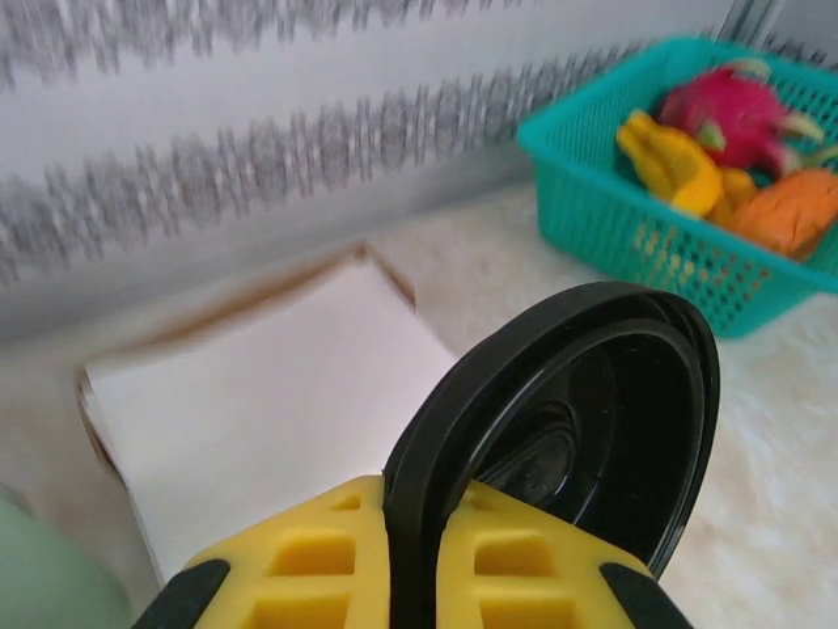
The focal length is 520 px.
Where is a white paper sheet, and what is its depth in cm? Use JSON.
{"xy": [225, 429], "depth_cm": 29.4}
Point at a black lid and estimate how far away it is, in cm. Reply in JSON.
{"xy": [583, 406], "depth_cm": 11.6}
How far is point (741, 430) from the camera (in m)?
0.359
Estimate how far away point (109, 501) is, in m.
0.310
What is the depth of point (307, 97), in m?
0.409
